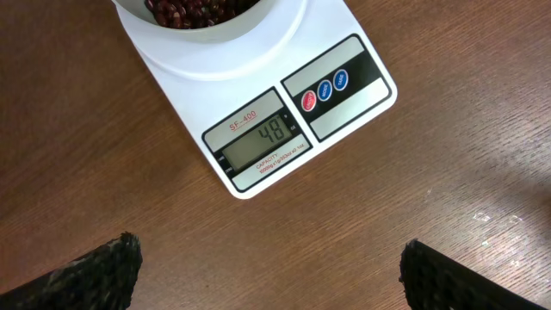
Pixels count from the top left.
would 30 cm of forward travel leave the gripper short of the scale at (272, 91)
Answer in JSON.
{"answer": false}
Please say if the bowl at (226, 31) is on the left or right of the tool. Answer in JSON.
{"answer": "left"}
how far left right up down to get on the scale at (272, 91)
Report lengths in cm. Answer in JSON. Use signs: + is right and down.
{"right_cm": -0.2, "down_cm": -2.3}
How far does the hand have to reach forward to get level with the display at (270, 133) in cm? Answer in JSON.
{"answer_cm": 12.8}
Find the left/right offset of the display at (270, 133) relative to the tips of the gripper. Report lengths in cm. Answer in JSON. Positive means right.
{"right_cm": -0.4}
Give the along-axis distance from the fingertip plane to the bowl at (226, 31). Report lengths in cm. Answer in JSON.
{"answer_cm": 11.6}
